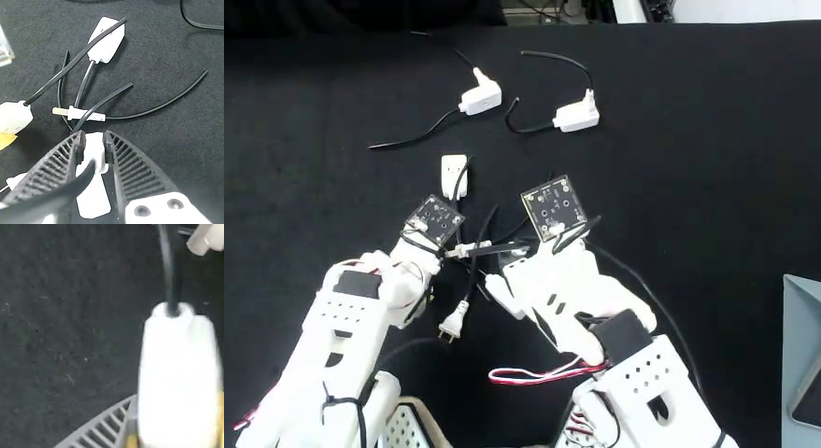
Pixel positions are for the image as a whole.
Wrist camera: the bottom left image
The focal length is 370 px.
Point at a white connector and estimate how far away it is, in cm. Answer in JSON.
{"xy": [177, 394], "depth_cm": 9.9}
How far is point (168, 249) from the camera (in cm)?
8.5
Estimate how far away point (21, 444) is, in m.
0.15
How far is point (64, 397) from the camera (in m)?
0.15
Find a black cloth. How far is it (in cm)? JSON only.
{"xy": [7, 304], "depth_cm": 14.3}
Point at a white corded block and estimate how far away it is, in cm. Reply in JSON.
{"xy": [179, 362], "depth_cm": 9.9}
